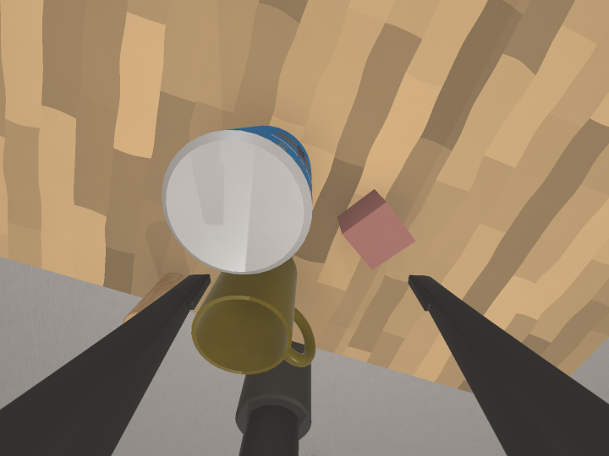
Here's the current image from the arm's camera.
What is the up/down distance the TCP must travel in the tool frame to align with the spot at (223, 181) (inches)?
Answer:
The spot at (223, 181) is 1.6 inches up.
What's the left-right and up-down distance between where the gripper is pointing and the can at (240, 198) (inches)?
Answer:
Move 1.3 inches left and 1.3 inches up to align with the can at (240, 198).
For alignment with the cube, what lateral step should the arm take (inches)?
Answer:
Roughly 2.0 inches right.
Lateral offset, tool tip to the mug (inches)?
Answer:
2.0 inches left, approximately.
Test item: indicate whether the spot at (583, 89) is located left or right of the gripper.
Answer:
I'm going with right.
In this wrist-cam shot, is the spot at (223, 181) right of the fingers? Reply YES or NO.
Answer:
NO
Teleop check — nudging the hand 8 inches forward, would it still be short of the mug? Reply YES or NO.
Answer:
NO
